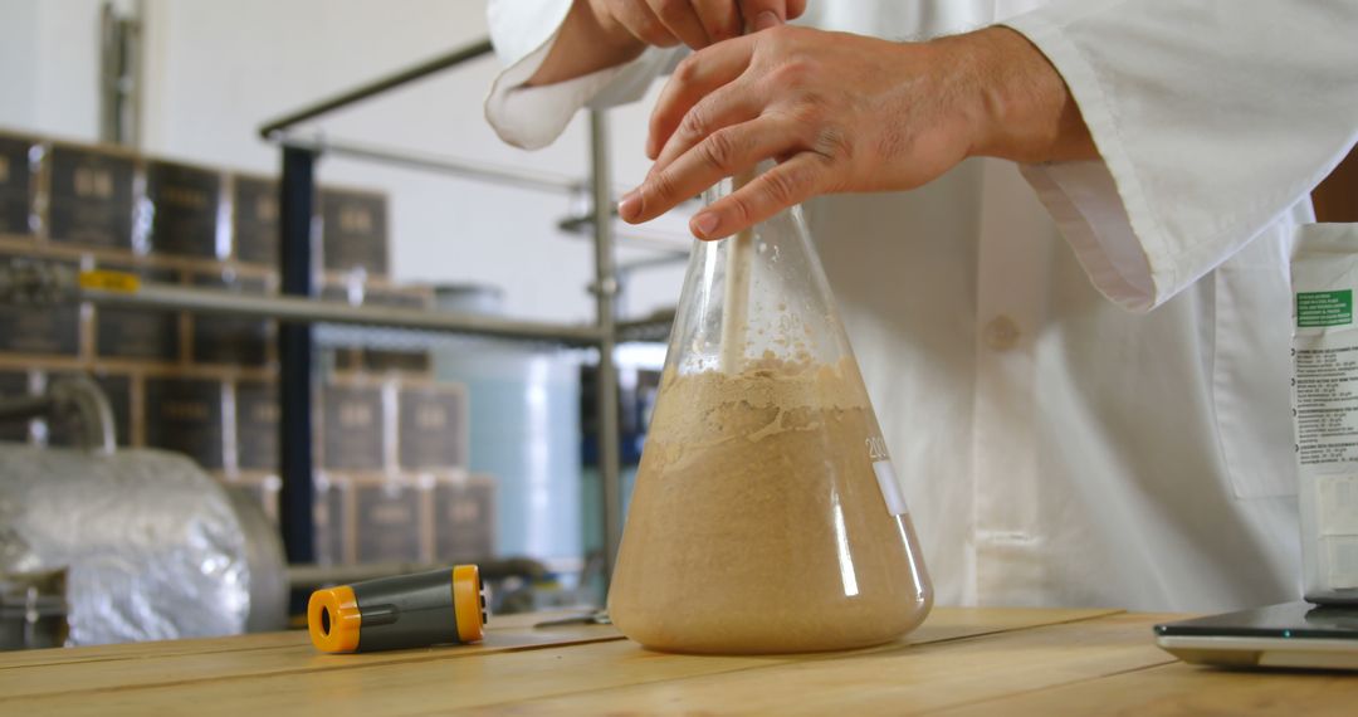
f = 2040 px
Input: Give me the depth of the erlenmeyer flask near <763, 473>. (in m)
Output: 1.050 meters
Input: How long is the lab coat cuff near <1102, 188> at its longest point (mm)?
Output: 181 millimeters
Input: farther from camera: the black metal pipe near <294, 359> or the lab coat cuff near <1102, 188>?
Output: the black metal pipe
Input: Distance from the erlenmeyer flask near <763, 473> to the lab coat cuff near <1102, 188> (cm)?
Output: 27.9 centimeters
